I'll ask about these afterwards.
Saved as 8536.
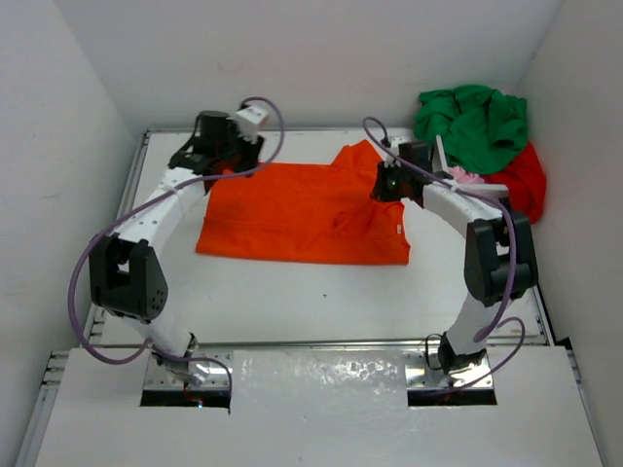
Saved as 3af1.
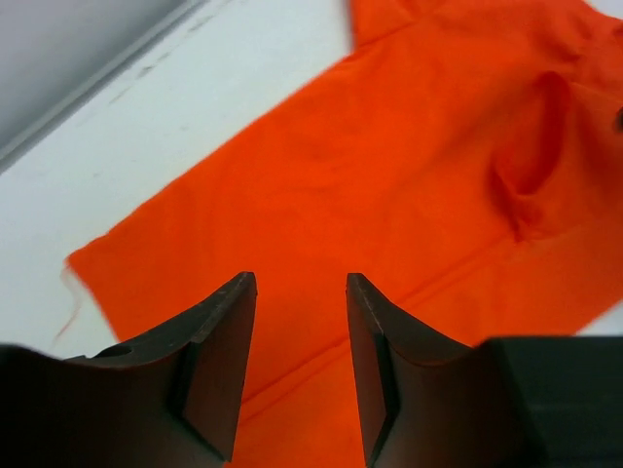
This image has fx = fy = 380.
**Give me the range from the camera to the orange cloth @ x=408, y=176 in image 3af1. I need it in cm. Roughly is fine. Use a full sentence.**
The distance from the camera to the orange cloth @ x=408, y=176 in image 3af1 is 36 cm.

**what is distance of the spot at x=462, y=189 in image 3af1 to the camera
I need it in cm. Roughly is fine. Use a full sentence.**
The spot at x=462, y=189 in image 3af1 is at a depth of 35 cm.

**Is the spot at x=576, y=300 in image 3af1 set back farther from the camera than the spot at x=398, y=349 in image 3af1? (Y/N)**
Y

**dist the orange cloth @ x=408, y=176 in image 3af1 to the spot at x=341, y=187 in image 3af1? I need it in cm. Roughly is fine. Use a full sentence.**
Between the orange cloth @ x=408, y=176 in image 3af1 and the spot at x=341, y=187 in image 3af1, the distance is 6 cm.

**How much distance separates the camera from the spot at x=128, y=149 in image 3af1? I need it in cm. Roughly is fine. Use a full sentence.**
The camera sees the spot at x=128, y=149 in image 3af1 at a depth of 39 cm.

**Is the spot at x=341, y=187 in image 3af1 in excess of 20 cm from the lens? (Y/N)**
Y

